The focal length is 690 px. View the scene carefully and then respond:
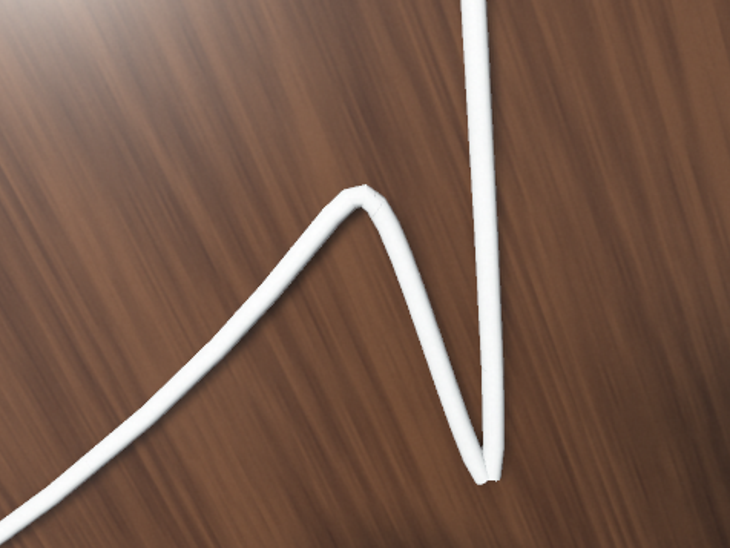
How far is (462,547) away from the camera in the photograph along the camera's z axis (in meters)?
0.25

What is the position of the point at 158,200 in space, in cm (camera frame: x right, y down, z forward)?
(-6.3, -2.2, 20.4)

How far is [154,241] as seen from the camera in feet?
0.68

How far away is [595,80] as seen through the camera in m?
0.21

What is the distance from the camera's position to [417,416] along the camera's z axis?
0.23 meters

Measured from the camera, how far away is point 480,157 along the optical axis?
20.3 centimetres

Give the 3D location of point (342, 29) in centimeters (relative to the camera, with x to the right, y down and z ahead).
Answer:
(-0.7, -6.9, 19.6)

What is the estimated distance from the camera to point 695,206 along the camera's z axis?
0.22 metres

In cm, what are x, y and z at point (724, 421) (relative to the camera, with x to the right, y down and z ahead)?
(11.6, 4.8, 24.1)

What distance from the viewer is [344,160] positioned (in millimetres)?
206

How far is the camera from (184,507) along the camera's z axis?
9.20 inches

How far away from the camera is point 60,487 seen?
22.0cm
